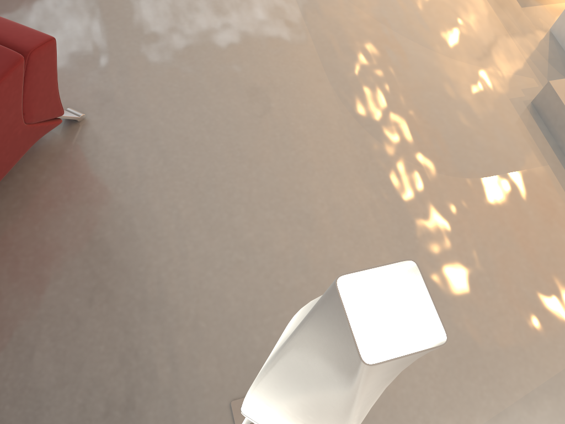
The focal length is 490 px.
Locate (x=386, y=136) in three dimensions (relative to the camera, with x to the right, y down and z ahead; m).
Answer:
(0.63, -0.46, 2.96)

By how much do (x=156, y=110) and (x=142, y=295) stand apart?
112 cm

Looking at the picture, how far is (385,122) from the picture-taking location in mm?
3010

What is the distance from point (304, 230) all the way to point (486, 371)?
1.12m

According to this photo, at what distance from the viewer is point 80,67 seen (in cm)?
296

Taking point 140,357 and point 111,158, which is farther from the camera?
point 111,158

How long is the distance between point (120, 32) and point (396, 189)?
6.55 feet

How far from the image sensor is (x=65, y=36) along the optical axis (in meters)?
3.06

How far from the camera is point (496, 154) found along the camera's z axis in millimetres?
2986

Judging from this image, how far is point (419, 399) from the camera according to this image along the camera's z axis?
7.43 ft

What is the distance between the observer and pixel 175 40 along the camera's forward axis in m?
3.14

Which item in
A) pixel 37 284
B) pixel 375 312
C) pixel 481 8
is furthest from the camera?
pixel 481 8

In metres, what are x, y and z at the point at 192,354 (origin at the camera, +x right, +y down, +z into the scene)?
(-0.41, 0.66, 2.25)

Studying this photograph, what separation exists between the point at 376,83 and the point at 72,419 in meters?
2.52

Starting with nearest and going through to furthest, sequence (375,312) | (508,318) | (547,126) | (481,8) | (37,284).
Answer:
(375,312) → (37,284) → (508,318) → (547,126) → (481,8)

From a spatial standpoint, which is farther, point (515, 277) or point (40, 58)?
point (515, 277)

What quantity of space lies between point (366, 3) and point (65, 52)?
2057 millimetres

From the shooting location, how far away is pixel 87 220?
2499 millimetres

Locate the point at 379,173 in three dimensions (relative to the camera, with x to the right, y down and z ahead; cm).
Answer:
(56, -23, 283)

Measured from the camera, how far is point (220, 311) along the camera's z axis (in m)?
2.36

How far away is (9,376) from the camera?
2.13m

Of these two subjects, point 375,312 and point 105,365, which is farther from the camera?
point 105,365

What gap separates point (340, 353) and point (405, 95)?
9.09 ft
